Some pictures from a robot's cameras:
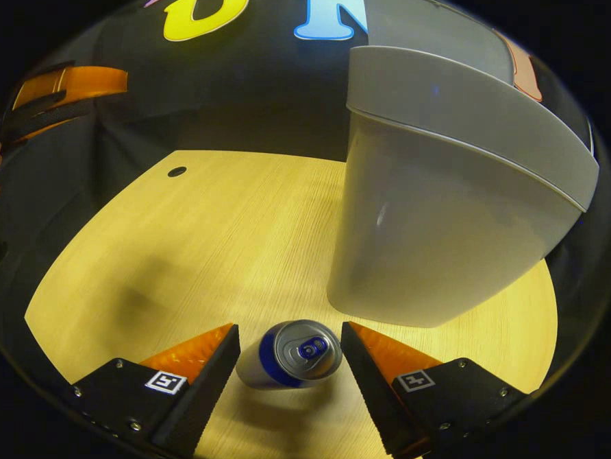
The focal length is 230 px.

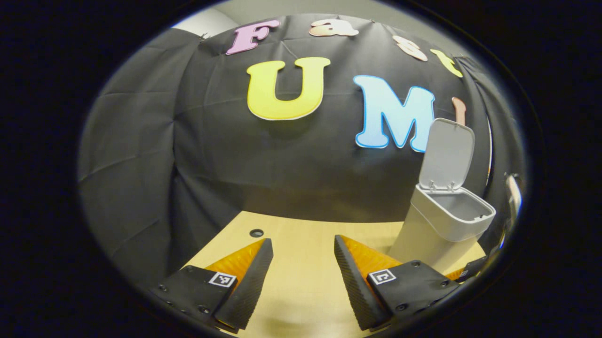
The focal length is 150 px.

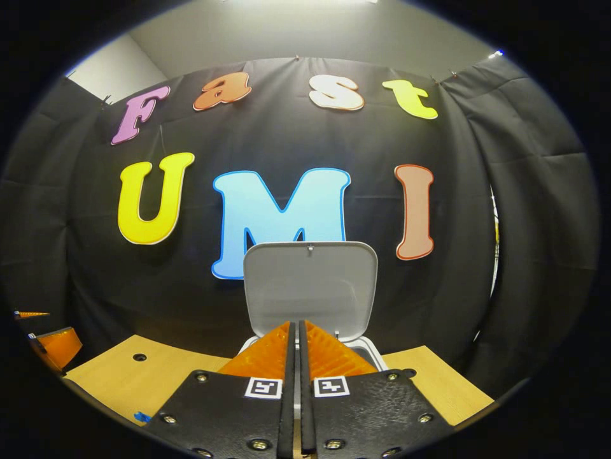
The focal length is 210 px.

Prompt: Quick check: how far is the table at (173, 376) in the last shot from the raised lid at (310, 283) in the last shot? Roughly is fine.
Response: Close to 52 centimetres.

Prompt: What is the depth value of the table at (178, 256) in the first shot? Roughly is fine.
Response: It's about 25 centimetres away.

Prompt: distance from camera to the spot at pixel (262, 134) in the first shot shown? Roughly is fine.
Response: Depth: 44 centimetres.

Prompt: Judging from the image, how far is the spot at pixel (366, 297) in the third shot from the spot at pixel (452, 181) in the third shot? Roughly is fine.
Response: ~52 centimetres

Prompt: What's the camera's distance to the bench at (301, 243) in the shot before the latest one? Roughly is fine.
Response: Roughly 45 centimetres from the viewpoint.

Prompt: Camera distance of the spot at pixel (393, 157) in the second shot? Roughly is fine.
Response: I'd estimate 46 centimetres.

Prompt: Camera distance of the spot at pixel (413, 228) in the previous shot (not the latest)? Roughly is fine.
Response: 25 centimetres or so.

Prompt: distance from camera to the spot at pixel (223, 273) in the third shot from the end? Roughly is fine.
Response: Maybe 24 centimetres.

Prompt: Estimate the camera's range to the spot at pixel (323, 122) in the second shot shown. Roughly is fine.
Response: Roughly 48 centimetres from the viewpoint.

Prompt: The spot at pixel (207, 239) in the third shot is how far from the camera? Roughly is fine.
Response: 44 centimetres from the camera.

